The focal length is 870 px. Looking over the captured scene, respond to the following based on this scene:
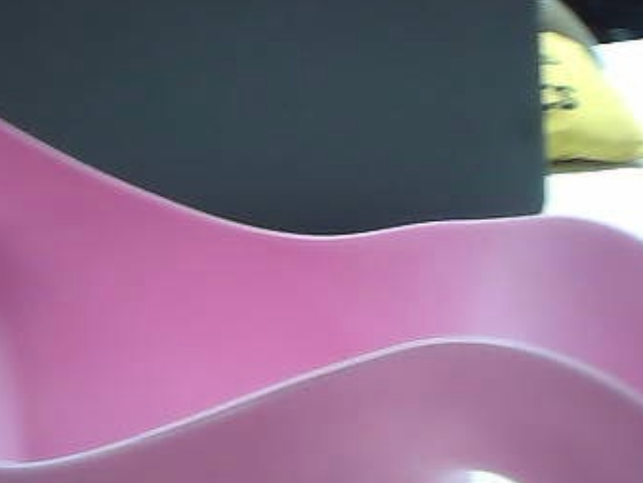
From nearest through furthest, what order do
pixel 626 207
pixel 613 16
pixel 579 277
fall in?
1. pixel 579 277
2. pixel 626 207
3. pixel 613 16

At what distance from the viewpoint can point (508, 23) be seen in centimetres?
57.2

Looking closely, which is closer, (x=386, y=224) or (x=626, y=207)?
(x=386, y=224)

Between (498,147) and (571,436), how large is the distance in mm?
476

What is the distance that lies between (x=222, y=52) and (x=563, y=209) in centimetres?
31.7

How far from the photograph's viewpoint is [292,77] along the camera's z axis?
1.978 ft

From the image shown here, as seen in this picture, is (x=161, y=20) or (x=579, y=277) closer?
(x=579, y=277)

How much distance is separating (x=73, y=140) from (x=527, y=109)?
0.327 meters

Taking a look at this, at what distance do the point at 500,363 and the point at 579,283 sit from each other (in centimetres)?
4.7

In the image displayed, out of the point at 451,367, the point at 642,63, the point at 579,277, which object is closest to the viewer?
the point at 451,367

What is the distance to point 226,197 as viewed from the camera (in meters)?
0.643

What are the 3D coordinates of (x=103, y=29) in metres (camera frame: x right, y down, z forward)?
(-0.153, -0.149, 0.609)

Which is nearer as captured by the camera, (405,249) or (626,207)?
(405,249)

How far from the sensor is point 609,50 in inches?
47.50

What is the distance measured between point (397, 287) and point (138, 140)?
0.442 meters

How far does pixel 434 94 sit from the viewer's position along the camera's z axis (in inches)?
23.43

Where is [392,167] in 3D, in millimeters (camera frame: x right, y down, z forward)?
(50, -53, 619)

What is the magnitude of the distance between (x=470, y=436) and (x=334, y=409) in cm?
2.5

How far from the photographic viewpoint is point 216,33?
1.963 ft

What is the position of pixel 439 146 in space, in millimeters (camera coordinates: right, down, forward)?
(82, -66, 608)

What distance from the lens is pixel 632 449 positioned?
5.51 inches

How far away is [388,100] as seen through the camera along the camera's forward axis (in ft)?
1.969

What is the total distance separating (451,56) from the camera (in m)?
0.584
